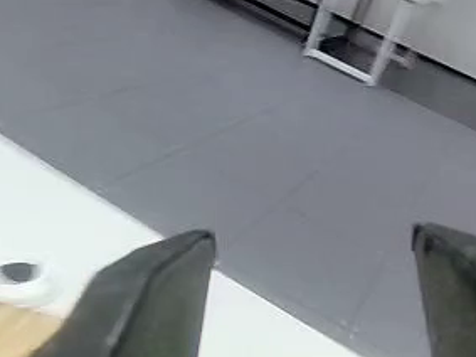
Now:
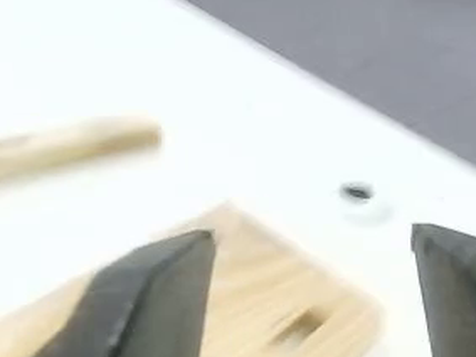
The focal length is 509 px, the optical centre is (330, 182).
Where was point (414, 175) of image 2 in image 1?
[95, 243]
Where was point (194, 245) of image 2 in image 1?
on the gripper
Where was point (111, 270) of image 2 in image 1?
on the gripper
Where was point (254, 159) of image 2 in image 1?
out of view
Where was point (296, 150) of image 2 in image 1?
out of view
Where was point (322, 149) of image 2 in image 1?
out of view
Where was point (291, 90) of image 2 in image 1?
out of view
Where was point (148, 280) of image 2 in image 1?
on the gripper
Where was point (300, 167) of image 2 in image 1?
out of view
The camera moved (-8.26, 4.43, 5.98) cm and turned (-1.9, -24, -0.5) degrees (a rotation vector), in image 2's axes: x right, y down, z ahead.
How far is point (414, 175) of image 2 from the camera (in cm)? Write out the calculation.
Match in image 1: (95, 243)
Lens distortion: small
With the camera's turn undone = (95, 243) rotated by (1.9, 24, 0.5) degrees = (323, 220)
Parallax in x = 323 - 414 = -91 px
Pixels from centre = 323 - 330 = -7 px
Depth = (focal length * move right - pixels from centre * move ahead) / parallax = (509 * (-8.26) - (-7) * 5.98) / (-91) = (-4204.34 - (-41.86)) / (-91) = -4162.48 / (-91) = 45.7 cm
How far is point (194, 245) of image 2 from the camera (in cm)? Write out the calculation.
Match in image 1: it moves with the camera, so can't triangulate
Estimated depth: about 8.9 cm
